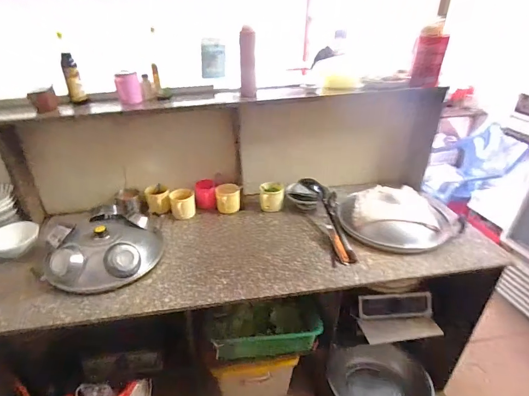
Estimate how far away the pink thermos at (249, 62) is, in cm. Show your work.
Edges: (247, 25), (248, 98)
Physical span parallel to the image plane: about 25.6 cm
Apparent span = sqrt((248 - 247)^2 + (98 - 25)^2) = 73 px
Focal length: about 340 px
Depth = focal length * physical span / apparent span = 340 * 25.6 / 73 = 119.2 cm
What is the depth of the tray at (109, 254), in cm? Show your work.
Edges: (45, 256), (162, 256)
Physical span parallel to the image plane: about 38.9 cm
Apparent span = 162 - 45 = 117 px
Depth = focal length * physical span / apparent span = 340 * 38.9 / 117 = 113.0 cm
